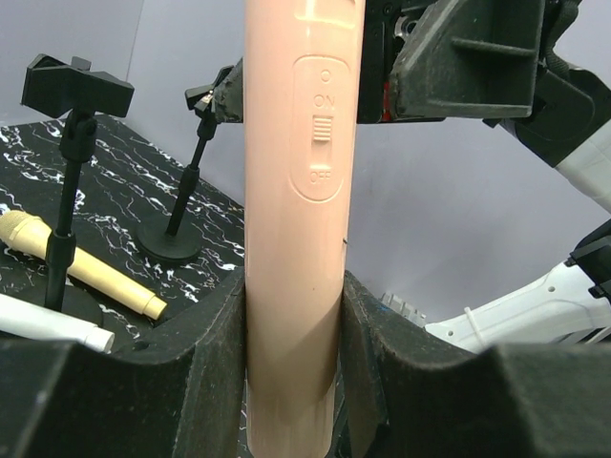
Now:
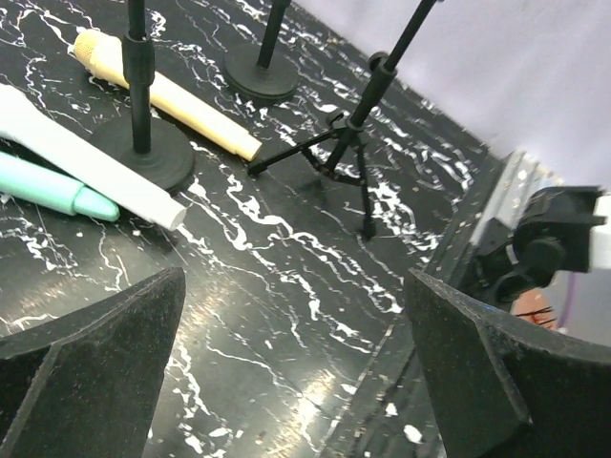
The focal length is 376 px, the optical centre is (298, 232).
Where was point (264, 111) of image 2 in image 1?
[171, 272]
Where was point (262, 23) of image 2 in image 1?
[172, 196]
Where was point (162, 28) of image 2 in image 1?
[81, 202]
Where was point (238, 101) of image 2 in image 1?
[147, 265]
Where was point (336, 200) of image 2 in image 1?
hidden
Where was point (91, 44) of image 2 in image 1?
[13, 223]
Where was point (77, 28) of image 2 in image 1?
[1, 206]
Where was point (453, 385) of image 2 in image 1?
on the gripper
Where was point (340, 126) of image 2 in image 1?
hidden
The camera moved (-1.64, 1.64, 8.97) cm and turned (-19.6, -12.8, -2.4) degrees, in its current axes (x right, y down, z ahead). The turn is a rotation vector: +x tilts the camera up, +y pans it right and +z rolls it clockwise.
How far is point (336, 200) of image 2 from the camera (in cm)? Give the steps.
In image 1: hidden, so can't triangulate
Estimated depth ≈ 46.0 cm
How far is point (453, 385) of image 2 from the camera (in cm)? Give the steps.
In image 1: it moves with the camera, so can't triangulate
Estimated depth ≈ 10.3 cm
